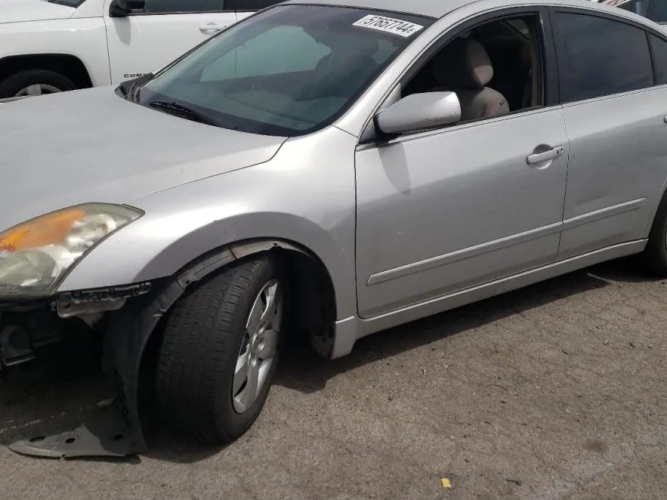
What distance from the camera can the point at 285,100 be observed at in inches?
142

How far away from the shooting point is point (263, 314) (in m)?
3.16

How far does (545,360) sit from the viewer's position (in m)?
4.02

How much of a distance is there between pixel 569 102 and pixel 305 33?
133 centimetres

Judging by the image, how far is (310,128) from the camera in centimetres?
336

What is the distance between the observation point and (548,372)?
3909 millimetres

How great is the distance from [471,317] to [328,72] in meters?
1.52

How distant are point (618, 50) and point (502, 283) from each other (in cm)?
147

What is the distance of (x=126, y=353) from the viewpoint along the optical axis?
9.18ft

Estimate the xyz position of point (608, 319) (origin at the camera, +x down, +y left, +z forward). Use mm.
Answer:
(362, -1448, 4520)

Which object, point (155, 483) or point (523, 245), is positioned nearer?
point (155, 483)

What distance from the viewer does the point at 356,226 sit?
3303 millimetres

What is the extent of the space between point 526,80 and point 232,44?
1485 millimetres

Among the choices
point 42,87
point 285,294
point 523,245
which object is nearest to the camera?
point 285,294

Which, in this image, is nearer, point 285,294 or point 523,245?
point 285,294

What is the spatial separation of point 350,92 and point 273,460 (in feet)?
4.94

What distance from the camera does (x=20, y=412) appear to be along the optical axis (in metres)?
3.18

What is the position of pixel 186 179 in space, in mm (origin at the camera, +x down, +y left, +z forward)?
(-252, 522, 2987)

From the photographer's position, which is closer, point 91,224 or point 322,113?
point 91,224

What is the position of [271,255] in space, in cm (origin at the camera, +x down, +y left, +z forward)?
(2, 23, 314)

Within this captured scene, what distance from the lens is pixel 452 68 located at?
3.89 meters

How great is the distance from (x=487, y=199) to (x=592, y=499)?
4.34 ft

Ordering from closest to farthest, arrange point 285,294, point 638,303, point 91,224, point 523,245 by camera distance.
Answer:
1. point 91,224
2. point 285,294
3. point 523,245
4. point 638,303
